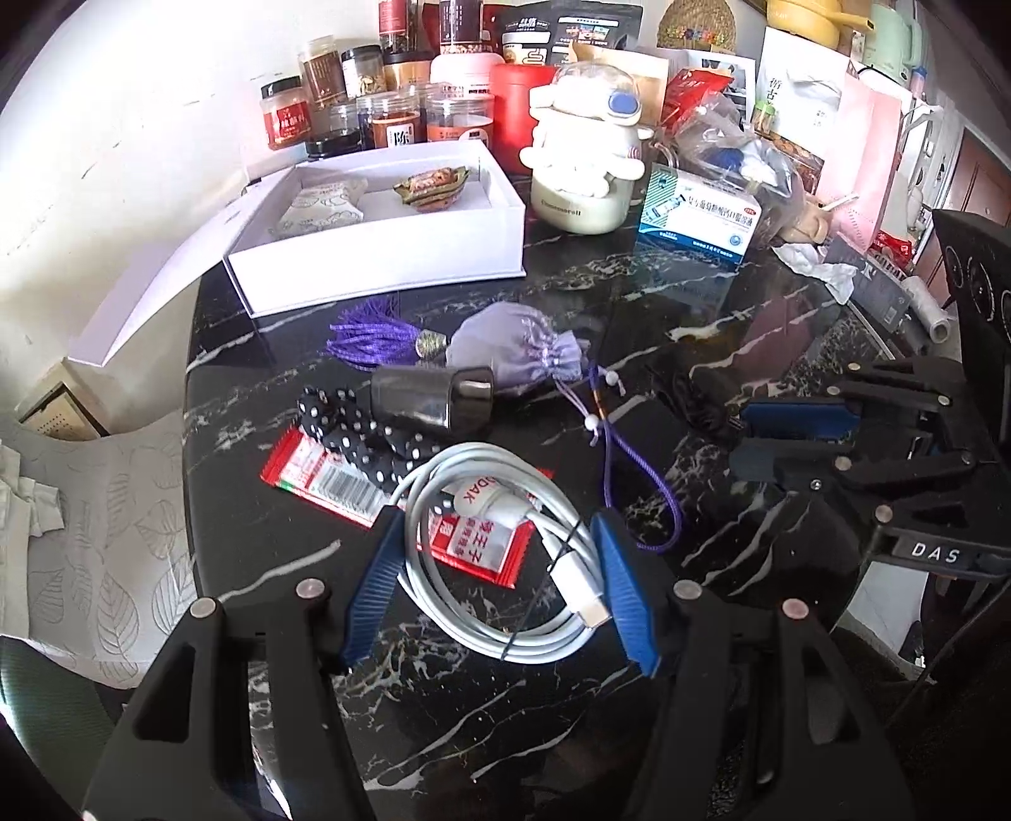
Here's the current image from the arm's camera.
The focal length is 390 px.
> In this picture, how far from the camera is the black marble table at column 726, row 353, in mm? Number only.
251
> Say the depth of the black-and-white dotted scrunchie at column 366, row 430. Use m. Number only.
0.166
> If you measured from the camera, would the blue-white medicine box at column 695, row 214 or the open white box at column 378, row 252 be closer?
open white box
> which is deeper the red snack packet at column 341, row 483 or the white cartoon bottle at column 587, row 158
white cartoon bottle
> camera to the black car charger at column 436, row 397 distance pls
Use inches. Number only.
6.5
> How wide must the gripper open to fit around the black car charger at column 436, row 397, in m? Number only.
0.030
